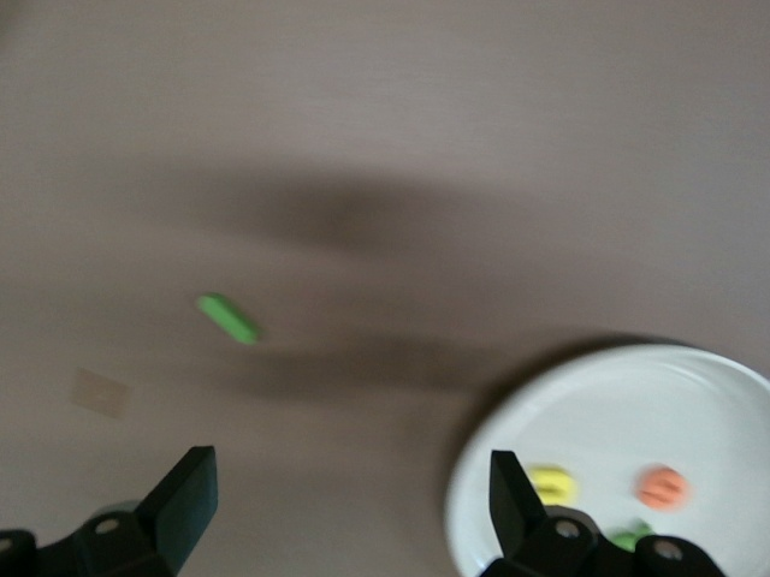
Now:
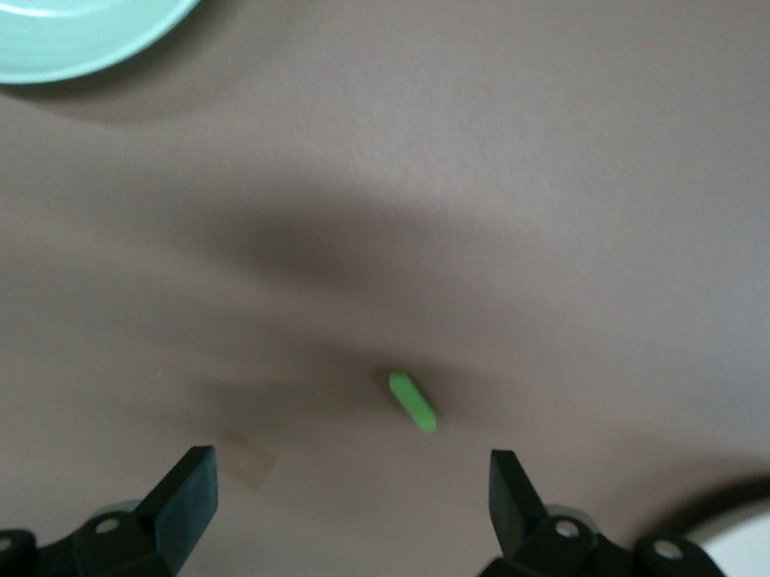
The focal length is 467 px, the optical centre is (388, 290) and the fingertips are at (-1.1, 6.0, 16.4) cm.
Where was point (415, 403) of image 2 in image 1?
[228, 319]
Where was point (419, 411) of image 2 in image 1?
[231, 325]
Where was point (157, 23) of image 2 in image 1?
out of view
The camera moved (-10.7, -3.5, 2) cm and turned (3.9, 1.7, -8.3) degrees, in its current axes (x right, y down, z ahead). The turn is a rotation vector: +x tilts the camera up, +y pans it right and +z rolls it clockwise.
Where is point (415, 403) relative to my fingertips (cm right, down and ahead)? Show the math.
Same point in image 1: (228, 319)
Lens distortion: small
With the camera's turn undone = (228, 319) rotated by (-3.9, -1.7, 8.3) degrees = (207, 327)
Disparity in x = 207 − 415 = -208 px
Pixels from centre = 207 − 388 = -181 px
Depth = (focal length × move right − pixels from centre × move ahead) / disparity = (467 × (-10.7) − (-181) × 2) / (-208) = (-4996.9 − (-362)) / (-208) = -4634.9 / (-208) = 22.3 cm
Right of the camera = (x − centre x) × depth / focal length = (415 − 388) × 22.3 / 467 = 1.3 cm
Down from the camera = (y − centre y) × depth / focal length = (403 − 290) × 22.3 / 467 = 5.4 cm
Offset = (right, down, depth) − fingertips = (1.3, 5.4, 22.3) − (-1.1, 6.0, 16.4) = (2.4, -0.6, 5.9) cm
Between the fingers? no
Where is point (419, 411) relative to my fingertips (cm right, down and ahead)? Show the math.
Same point in image 1: (231, 325)
Lens distortion: small
With the camera's turn undone = (231, 325) rotated by (-3.9, -1.7, 8.3) degrees = (209, 333)
Disparity in x = 209 − 419 = -210 px
Pixels from centre = 209 − 388 = -179 px
Depth = (focal length × move right − pixels from centre × move ahead) / disparity = (467 × (-10.7) − (-179) × 2) / (-210) = (-4996.9 − (-358)) / (-210) = -4638.9 / (-210) = 22.1 cm
Right of the camera = (x − centre x) × depth / focal length = (419 − 388) × 22.1 / 467 = 1.5 cm
Down from the camera = (y − centre y) × depth / focal length = (411 − 290) × 22.1 / 467 = 5.7 cm
Offset = (right, down, depth) − fingertips = (1.5, 5.7, 22.1) − (-1.1, 6.0, 16.4) = (2.6, -0.3, 5.7) cm
Between the fingers? no
